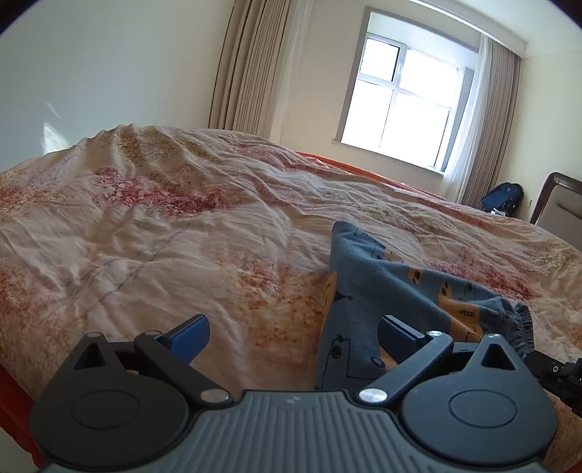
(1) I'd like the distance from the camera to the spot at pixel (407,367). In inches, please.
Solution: 2.8
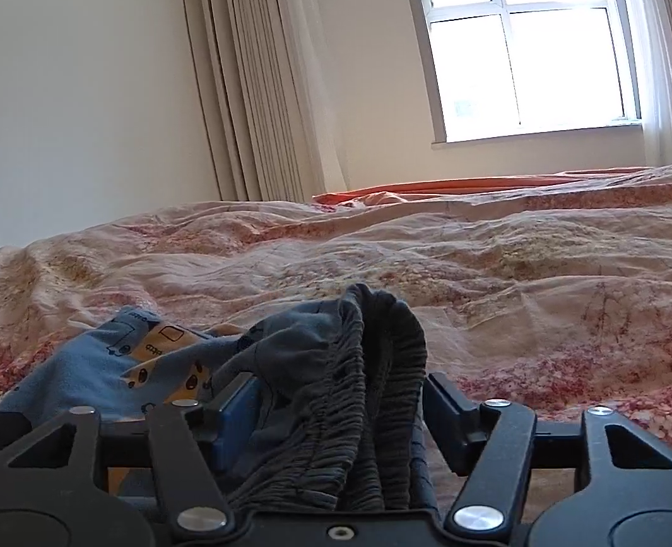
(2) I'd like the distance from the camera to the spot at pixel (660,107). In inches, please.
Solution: 82.0
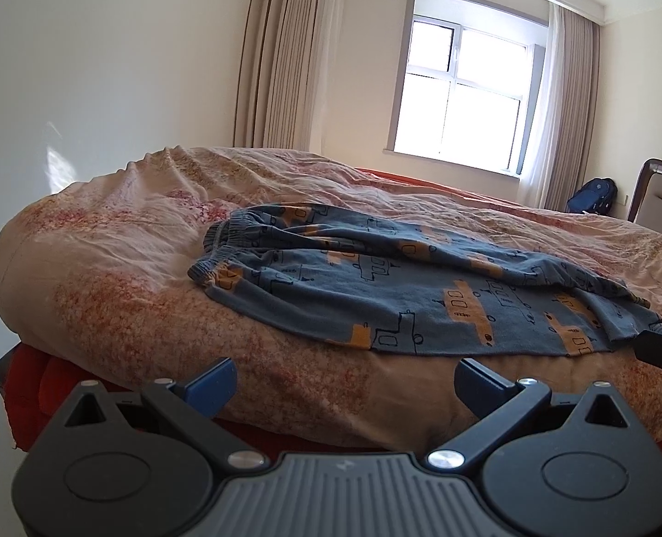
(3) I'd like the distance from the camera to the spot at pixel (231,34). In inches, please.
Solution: 87.2
